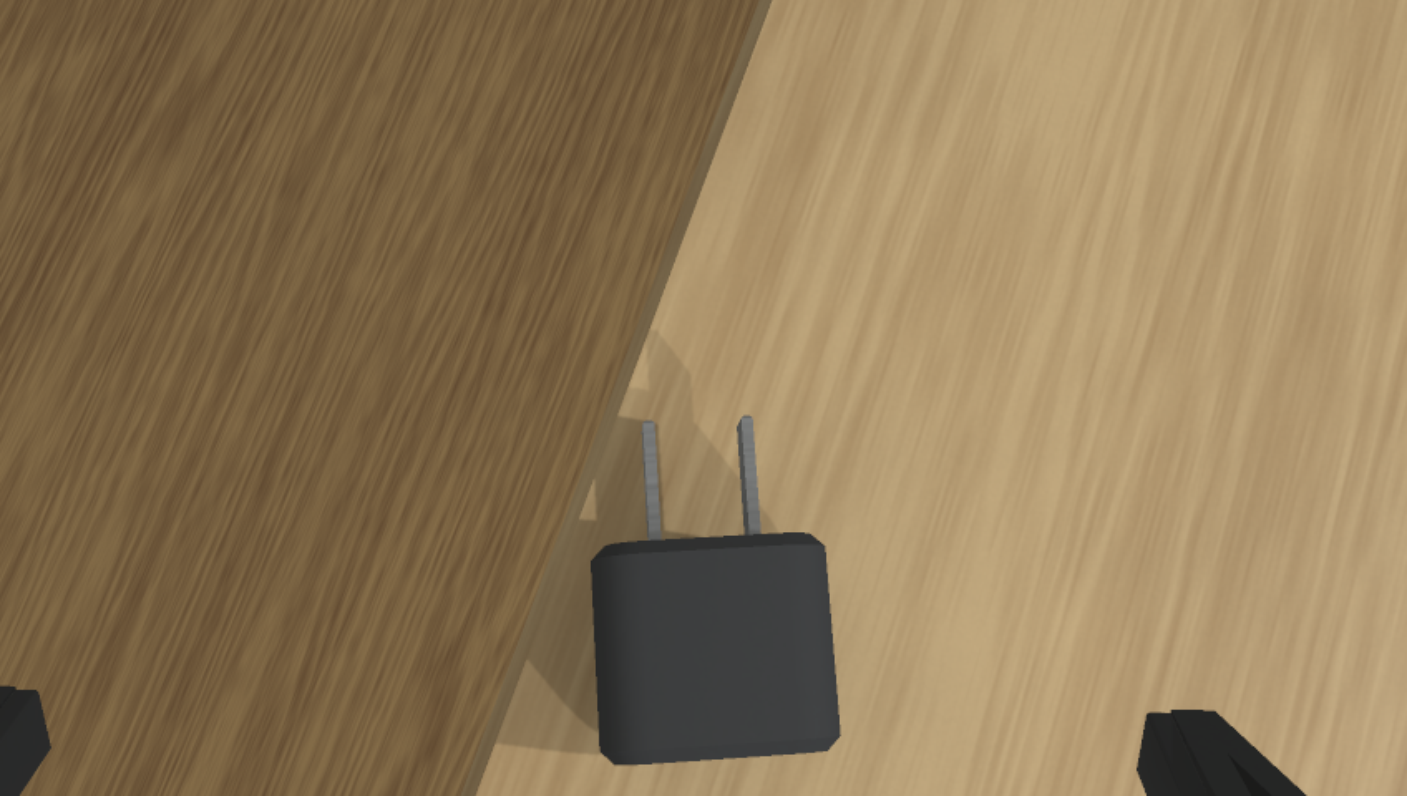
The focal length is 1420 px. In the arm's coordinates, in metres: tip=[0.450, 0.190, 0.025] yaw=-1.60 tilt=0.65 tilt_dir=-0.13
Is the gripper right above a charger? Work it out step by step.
Charger: at (712, 637)
Where the gripper would land, going straight down: (596, 718)
Error right in the image ≈ 0.014 m
Error up in the image ≈ 0.010 m
Image right, in the arm's axes = (cos(yaw), sin(yaw)) = (cos(-1.60), sin(-1.60)) = (-0.029, -1.000)
Image up, in the arm's axes = (-sin(yaw), cos(yaw)) = (1.000, -0.029)
Move = error right × image right + error up × image up = 0.014 × (-0.029, -1.000) + 0.010 × (1.000, -0.029) = (0.010, -0.014) m
Goal = tip + move = (0.450, 0.190) + (0.010, -0.014) = (0.460, 0.176) m
Length of the move = √(0.010² + (-0.014)²) = 0.017 m
Lined up (within 0.02 m)? 0.017 < 0.02, so yes
